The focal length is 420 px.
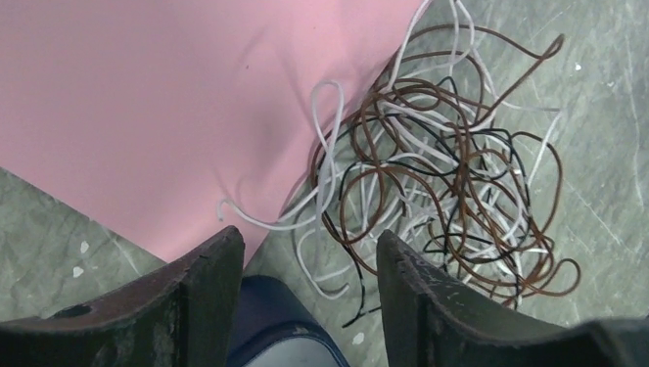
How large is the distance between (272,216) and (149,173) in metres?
0.059

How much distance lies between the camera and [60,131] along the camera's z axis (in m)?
0.166

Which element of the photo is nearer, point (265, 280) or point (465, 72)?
point (265, 280)

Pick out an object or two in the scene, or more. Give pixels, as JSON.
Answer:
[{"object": "cables", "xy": [460, 179]}]

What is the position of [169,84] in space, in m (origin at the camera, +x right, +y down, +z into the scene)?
(-0.066, -0.042, 0.179)

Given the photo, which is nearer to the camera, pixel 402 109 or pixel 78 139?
pixel 78 139

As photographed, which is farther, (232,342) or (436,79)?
(436,79)

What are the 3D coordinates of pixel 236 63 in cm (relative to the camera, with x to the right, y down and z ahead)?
(-3.9, -5.4, 18.9)

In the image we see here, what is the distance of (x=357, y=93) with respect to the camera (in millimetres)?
215

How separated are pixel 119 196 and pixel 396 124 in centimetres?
14.0

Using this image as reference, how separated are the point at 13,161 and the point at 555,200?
0.302 m

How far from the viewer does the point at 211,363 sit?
0.112 metres

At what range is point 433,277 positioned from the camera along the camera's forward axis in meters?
0.097

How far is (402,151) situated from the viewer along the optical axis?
0.230 meters

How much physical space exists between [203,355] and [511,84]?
9.14 inches

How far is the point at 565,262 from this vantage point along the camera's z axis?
295 millimetres

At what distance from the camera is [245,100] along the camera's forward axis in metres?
0.193

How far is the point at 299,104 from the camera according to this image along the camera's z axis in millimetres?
203
